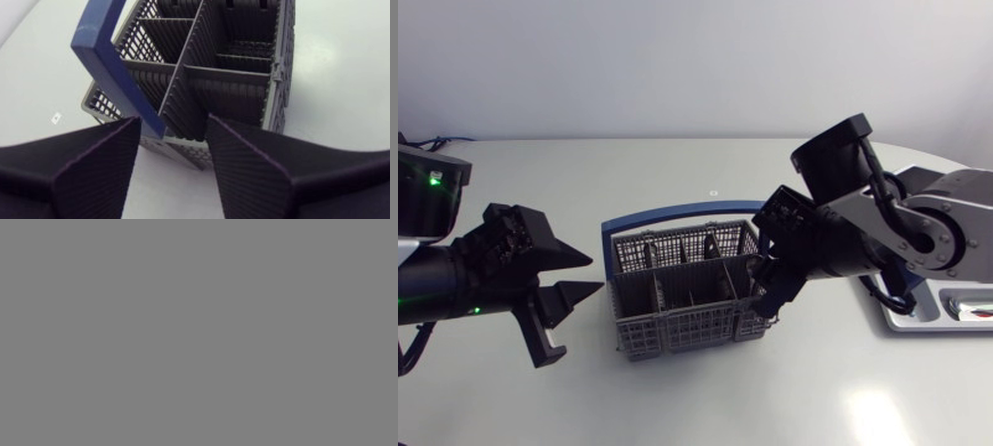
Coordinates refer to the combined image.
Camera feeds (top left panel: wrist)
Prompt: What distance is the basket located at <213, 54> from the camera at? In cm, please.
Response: Maybe 26.5 cm.

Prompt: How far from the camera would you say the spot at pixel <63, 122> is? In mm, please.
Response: It's roughly 359 mm from the lens.

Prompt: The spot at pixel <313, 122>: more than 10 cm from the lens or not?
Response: yep

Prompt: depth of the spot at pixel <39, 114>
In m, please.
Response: Close to 0.380 m.

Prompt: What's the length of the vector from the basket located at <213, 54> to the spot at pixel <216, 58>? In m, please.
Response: My estimate is 0.006 m.

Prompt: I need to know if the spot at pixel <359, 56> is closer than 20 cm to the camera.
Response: nope

